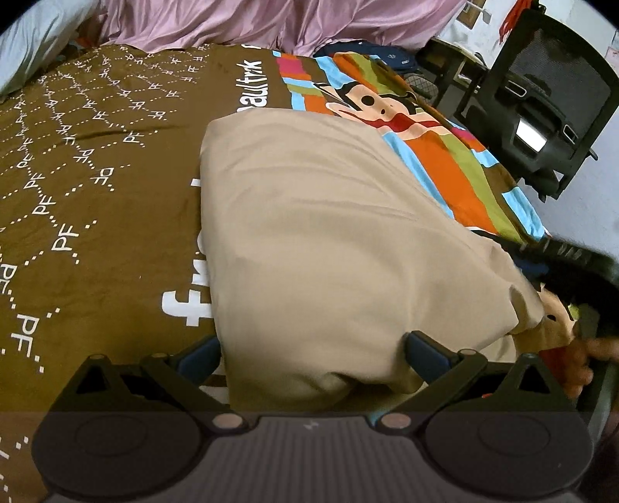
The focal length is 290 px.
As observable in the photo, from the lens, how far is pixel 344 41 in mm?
981

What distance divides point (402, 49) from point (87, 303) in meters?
1.508

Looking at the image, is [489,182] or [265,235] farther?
[489,182]

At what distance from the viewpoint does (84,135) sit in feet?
0.928

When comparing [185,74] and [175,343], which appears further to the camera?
[185,74]

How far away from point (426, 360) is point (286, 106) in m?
0.543

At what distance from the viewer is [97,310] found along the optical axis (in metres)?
0.165

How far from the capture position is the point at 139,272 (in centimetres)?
19.7

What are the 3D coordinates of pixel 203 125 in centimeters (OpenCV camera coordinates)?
(-16.5, -21.4, 37.2)

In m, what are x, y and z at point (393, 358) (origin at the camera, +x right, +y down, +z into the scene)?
(0.041, 0.045, 0.136)

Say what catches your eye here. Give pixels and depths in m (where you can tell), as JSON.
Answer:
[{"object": "folded beige garment", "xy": [329, 239], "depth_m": 0.157}, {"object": "black office chair", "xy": [549, 108]}]

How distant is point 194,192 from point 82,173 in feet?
0.503

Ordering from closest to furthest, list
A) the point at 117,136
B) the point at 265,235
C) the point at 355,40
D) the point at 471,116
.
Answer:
1. the point at 265,235
2. the point at 117,136
3. the point at 471,116
4. the point at 355,40

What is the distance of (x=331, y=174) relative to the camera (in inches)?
7.28

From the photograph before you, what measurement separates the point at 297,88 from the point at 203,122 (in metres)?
0.327

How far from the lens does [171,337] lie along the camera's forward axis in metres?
0.175

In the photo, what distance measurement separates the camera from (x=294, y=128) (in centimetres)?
21.9

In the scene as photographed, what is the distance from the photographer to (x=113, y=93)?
14.66 inches
